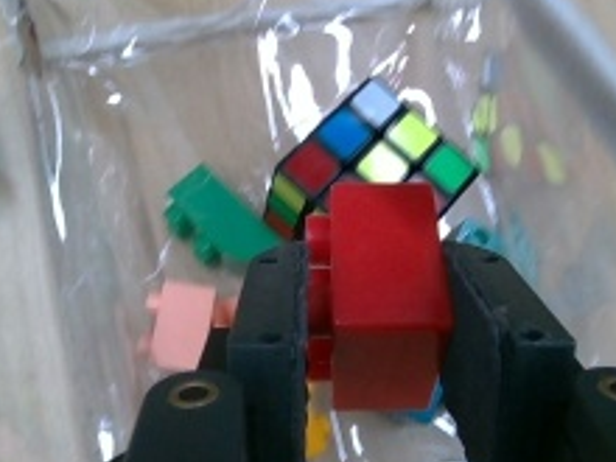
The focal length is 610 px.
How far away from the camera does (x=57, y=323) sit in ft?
0.80

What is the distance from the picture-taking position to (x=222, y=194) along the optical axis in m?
0.23

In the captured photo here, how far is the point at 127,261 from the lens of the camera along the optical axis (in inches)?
10.07

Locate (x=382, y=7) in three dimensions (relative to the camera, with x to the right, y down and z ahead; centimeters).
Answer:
(3.7, -11.2, 30.6)

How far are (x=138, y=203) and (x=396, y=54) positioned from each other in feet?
0.47

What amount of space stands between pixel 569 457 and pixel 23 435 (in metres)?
0.22

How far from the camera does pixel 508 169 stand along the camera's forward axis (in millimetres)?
292

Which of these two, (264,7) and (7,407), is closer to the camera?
(7,407)

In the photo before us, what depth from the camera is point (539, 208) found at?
0.29 m

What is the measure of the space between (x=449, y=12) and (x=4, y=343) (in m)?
0.26

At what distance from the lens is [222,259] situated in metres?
0.24

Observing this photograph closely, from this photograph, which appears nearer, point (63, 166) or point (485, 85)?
point (63, 166)

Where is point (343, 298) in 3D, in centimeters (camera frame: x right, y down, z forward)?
(0.5, 1.0, 9.4)

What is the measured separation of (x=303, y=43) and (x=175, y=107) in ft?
0.23

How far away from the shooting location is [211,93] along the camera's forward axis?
283mm

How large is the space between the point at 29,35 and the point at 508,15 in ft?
0.77

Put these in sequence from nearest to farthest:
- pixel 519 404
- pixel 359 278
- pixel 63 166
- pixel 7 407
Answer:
pixel 519 404
pixel 359 278
pixel 7 407
pixel 63 166

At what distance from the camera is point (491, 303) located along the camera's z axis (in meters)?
0.08

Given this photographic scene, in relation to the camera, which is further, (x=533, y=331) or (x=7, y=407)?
(x=7, y=407)

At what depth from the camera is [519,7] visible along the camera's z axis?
32.1 centimetres

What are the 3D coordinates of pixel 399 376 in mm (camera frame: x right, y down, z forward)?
(15, 23, 97)

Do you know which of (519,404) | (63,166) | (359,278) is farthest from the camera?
(63,166)

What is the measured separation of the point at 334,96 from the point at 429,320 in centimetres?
21.3
